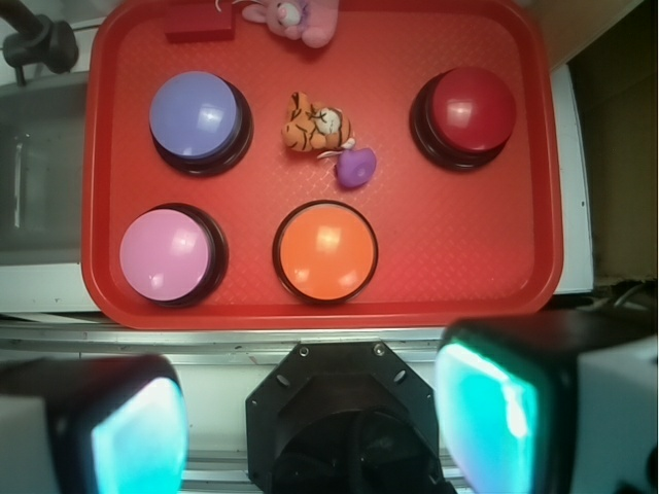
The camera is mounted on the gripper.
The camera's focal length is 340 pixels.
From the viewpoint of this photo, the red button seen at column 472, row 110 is 0.258 m away.
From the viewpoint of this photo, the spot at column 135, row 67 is 0.295 m away.
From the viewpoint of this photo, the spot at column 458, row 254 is 0.292 m away.
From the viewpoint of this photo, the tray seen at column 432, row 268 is 0.291 m away.
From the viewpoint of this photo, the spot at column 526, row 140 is 0.296 m away.
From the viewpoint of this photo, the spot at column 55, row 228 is 0.291 m away.
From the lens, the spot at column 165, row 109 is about 0.261 m away.
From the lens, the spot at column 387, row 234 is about 0.291 m away.
